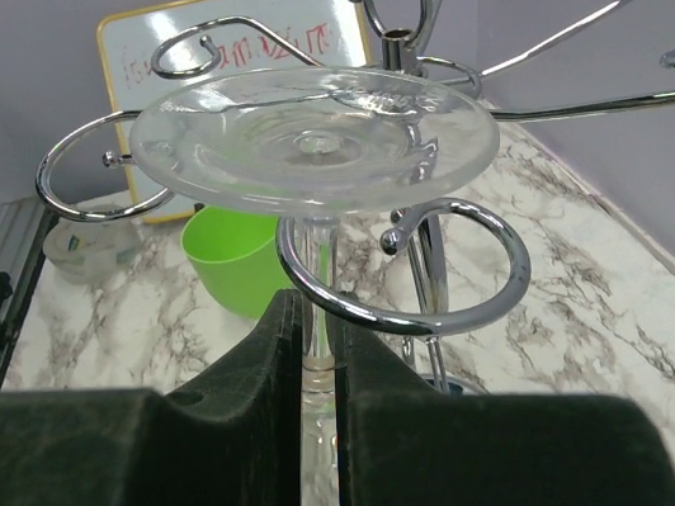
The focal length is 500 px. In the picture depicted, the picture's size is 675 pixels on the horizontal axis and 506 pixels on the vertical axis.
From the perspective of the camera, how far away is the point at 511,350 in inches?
18.25

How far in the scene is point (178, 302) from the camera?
58.1cm

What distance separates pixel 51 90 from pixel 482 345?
687 millimetres

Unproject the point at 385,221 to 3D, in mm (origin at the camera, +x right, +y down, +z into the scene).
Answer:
(60, -40, 628)

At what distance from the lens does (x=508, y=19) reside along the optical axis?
0.70 m

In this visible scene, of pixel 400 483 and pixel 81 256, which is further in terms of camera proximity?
pixel 81 256

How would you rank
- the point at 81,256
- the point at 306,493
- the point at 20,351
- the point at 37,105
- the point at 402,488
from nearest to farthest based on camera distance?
the point at 402,488, the point at 306,493, the point at 20,351, the point at 81,256, the point at 37,105

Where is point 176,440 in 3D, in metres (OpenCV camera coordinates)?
(-0.014, 0.016, 0.042)

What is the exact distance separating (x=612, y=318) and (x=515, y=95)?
0.41m

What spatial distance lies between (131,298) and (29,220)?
0.30 meters

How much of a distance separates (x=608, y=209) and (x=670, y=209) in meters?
0.08

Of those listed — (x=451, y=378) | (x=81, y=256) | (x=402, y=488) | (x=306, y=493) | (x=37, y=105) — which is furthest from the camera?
(x=37, y=105)

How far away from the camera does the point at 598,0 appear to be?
51.6 centimetres

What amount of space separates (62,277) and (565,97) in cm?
69.2

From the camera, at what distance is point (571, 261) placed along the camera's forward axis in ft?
1.74

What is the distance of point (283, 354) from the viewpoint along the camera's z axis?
9.6 cm

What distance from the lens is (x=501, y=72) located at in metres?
0.77

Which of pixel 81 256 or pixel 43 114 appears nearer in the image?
pixel 81 256

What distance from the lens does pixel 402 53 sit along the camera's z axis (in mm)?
171

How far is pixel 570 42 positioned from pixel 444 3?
0.835 ft

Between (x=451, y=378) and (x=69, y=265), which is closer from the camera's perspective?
(x=451, y=378)

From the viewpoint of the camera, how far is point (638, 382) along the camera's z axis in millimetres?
422

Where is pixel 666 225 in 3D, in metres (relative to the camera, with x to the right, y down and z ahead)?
(0.351, -0.030, 0.521)
